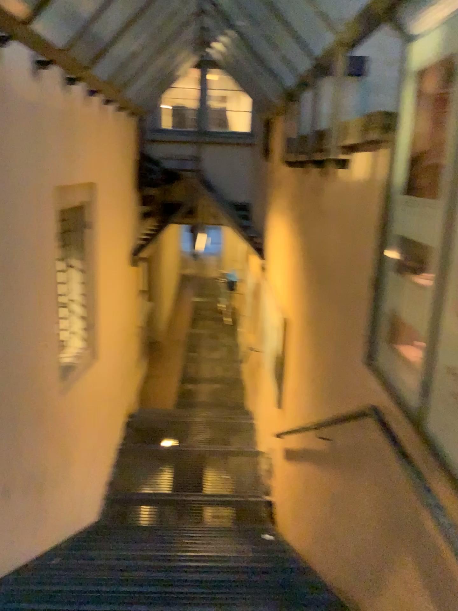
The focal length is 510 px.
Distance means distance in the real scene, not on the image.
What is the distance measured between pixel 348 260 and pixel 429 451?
1058mm

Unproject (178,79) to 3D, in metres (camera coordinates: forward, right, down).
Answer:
(4.22, -0.41, -1.83)

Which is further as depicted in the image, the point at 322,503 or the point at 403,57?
the point at 322,503

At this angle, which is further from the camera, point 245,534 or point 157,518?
point 157,518

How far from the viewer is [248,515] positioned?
472 cm

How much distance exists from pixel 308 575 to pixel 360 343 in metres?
1.35

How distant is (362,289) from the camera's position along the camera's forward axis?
220cm

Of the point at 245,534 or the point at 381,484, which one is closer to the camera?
the point at 381,484

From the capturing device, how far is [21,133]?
304cm

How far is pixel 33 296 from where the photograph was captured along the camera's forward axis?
3279mm

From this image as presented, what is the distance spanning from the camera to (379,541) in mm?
1902

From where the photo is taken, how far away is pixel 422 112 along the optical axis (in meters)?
1.65

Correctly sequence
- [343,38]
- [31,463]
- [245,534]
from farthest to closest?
[245,534] > [31,463] > [343,38]

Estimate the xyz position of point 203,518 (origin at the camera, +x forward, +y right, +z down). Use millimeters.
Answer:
(4543, -226, 1960)

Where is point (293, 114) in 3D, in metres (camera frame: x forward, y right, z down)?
(4.63, 0.60, -1.68)

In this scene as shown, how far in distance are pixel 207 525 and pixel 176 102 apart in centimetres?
359

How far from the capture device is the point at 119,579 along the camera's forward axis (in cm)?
260

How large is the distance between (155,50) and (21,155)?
1.63m

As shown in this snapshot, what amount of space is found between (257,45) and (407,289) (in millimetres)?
2597

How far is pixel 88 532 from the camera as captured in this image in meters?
3.88

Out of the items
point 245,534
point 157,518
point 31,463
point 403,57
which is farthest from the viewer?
point 157,518

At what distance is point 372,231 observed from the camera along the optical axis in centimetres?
209

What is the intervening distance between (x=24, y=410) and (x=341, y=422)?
80.0 inches
